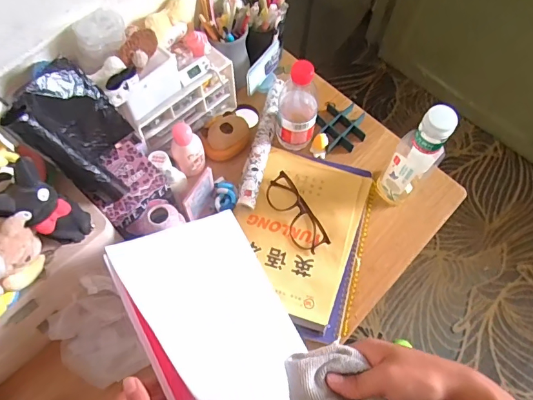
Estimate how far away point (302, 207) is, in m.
0.655
